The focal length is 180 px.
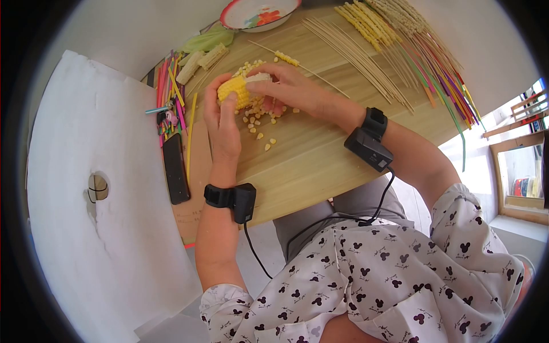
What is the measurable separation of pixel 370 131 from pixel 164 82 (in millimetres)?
537

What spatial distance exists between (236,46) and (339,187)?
415 millimetres

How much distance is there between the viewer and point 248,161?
1.079 feet

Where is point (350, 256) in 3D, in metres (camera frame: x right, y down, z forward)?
(0.098, 0.137, 0.241)

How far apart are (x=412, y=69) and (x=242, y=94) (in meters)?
0.351

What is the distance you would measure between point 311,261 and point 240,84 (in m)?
0.310

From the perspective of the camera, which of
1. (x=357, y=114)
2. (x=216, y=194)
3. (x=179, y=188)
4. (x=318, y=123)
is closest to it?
(x=357, y=114)

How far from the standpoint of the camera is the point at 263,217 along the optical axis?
1.081ft

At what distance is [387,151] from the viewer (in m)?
0.212

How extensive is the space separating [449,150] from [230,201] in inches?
17.13

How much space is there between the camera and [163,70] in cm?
37.8

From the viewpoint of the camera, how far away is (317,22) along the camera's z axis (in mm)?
310

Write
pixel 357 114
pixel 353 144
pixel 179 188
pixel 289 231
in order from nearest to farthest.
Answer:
1. pixel 353 144
2. pixel 357 114
3. pixel 179 188
4. pixel 289 231

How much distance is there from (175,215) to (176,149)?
6.31 inches

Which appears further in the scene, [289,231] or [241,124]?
[289,231]

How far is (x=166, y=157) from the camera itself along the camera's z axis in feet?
1.176

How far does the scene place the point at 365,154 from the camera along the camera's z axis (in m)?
0.211

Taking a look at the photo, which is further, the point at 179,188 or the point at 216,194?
the point at 179,188

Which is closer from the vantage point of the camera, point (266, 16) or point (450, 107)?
point (450, 107)

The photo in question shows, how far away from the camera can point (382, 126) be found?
0.724 ft

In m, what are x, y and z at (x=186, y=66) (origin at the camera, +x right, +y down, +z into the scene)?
(-0.265, -0.269, 0.341)

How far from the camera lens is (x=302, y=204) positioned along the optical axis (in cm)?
31.2

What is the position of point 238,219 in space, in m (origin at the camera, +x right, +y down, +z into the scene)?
(-0.087, 0.086, 0.288)
